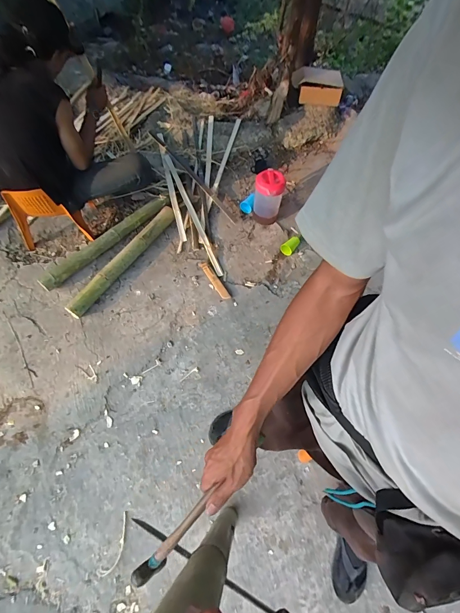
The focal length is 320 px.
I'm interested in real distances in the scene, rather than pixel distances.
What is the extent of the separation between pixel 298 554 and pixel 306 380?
1028 millimetres

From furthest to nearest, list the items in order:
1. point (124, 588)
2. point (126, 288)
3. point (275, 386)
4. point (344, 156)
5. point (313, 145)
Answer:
1. point (313, 145)
2. point (126, 288)
3. point (124, 588)
4. point (275, 386)
5. point (344, 156)

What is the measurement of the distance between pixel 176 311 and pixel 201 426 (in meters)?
0.57

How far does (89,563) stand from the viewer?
1124mm

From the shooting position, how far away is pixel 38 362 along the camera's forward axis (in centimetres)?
147.5

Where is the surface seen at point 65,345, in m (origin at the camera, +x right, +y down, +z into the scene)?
(-0.789, 0.187, 1.513)

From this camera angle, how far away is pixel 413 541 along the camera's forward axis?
1.380 ft

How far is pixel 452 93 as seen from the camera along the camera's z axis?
0.608 ft

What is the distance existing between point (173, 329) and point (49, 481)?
0.79 m

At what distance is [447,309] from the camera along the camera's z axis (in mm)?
220

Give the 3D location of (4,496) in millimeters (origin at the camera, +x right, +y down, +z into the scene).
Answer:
(-874, 736, 1224)

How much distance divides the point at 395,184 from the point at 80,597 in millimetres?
1514

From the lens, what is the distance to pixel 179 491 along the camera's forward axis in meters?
1.23

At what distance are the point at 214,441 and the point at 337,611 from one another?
2.260 feet

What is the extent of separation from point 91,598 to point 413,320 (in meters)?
1.42

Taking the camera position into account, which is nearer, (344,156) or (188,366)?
(344,156)

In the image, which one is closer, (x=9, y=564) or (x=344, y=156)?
(x=344, y=156)

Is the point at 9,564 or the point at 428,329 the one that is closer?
the point at 428,329

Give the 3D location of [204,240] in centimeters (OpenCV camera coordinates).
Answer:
(-14.7, -38.7, 184.8)

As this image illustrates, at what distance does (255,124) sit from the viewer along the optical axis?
2.19 meters

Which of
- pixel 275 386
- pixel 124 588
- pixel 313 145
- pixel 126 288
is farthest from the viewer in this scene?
pixel 313 145

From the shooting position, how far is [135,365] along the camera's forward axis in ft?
4.83

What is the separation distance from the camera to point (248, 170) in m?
2.15
